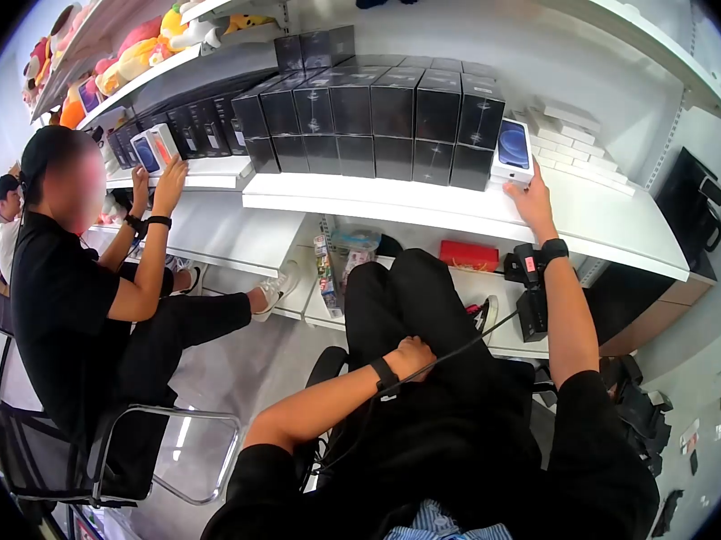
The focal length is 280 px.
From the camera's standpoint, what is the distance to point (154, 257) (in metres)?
0.569

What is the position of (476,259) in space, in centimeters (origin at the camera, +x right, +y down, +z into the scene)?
(49.9, -4.5, 111.6)

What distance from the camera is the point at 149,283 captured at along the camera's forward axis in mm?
541

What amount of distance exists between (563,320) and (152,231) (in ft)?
2.904

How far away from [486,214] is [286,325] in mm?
977

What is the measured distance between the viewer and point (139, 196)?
658mm

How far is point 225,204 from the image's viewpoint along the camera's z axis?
1.057 meters

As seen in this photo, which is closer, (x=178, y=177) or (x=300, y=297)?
(x=178, y=177)

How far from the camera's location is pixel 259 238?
0.925 meters

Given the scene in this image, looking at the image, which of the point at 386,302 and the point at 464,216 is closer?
the point at 464,216

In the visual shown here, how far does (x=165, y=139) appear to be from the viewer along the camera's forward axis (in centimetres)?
58.9

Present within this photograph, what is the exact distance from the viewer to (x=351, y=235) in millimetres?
1221

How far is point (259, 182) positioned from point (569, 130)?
773mm

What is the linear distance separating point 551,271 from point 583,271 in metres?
1.040

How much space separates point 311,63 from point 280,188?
32.3 cm

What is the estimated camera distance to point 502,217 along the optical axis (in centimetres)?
46.6

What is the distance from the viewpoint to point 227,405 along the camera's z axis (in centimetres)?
100.5

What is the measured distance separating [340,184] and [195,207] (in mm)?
921

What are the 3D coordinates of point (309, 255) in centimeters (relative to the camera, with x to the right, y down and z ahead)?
(-23.0, -6.7, 124.7)

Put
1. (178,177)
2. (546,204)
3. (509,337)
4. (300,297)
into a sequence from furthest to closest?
(300,297)
(509,337)
(178,177)
(546,204)

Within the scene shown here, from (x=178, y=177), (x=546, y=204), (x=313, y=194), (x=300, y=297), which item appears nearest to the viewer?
(x=546, y=204)

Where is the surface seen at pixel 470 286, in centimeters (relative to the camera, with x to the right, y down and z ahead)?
(48.7, 7.5, 116.5)

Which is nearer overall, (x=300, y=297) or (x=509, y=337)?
(x=509, y=337)
